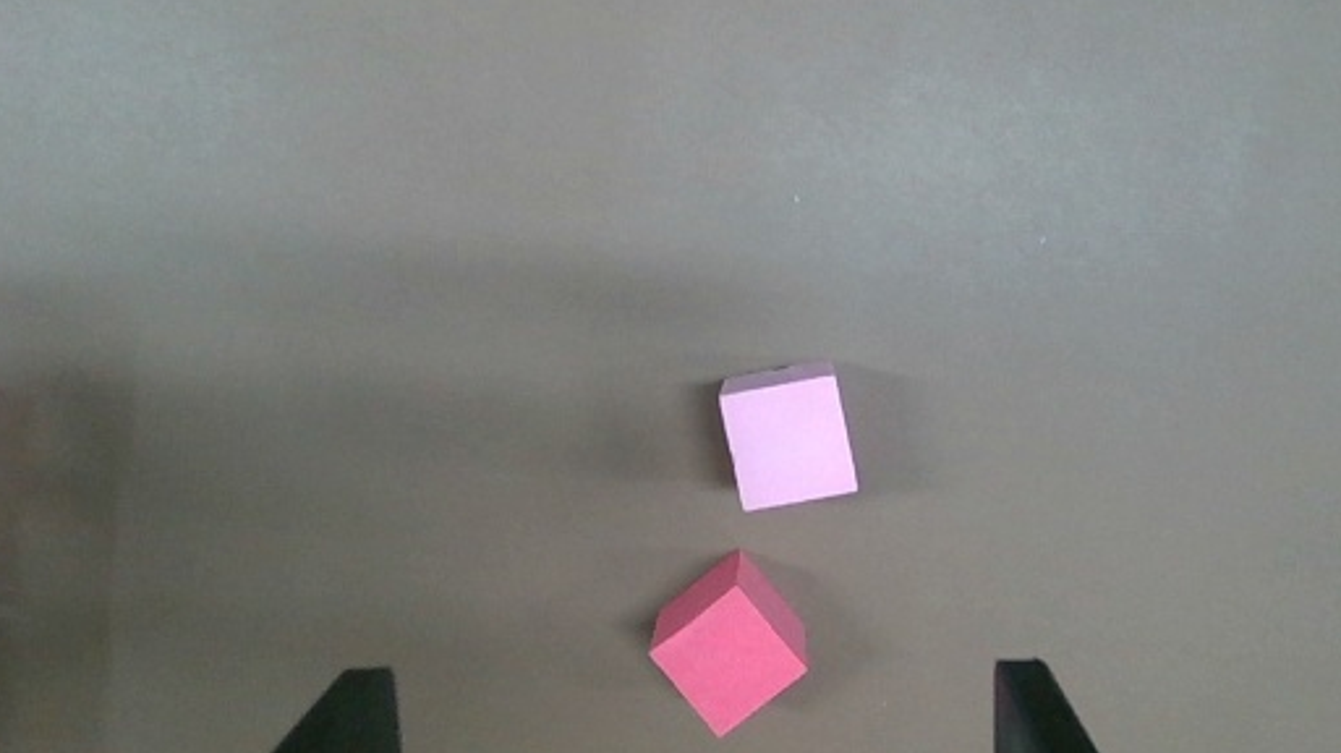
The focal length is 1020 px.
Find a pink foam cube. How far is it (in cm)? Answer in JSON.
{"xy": [788, 427], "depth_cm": 50.7}
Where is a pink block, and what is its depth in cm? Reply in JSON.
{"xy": [728, 644], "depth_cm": 51.6}
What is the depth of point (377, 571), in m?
0.580
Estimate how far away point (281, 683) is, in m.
0.589
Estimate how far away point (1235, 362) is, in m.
0.554
